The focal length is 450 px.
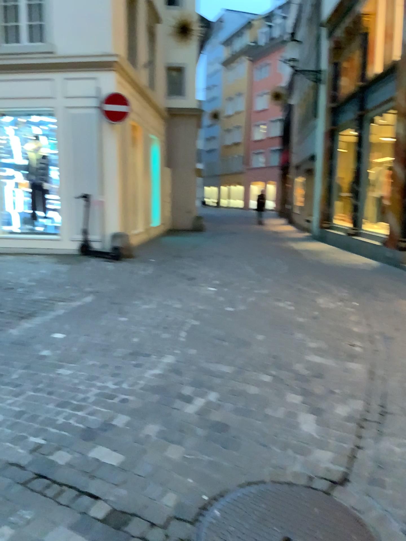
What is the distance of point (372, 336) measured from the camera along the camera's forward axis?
4.09m

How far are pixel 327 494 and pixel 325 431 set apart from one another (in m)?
0.52

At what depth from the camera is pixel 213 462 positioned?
7.24 ft

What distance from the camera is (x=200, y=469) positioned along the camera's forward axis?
216cm

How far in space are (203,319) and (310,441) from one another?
218 centimetres

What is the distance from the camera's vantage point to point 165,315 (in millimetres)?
4617

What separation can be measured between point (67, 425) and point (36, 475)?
44 centimetres

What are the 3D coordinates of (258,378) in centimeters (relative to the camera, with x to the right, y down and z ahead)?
(39, 79, 315)

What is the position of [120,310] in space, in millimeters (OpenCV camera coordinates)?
(-865, 489, 4789)

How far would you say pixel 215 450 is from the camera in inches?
90.9

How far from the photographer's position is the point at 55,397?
2.83m

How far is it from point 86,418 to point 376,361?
222 cm

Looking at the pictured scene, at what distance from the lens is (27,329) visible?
13.9ft

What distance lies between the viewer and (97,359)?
11.3 ft

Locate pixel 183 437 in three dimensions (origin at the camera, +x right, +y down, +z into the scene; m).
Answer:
(-0.10, 0.92, 2.41)

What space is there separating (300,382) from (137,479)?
1.43 m

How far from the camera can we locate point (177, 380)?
3.09 m
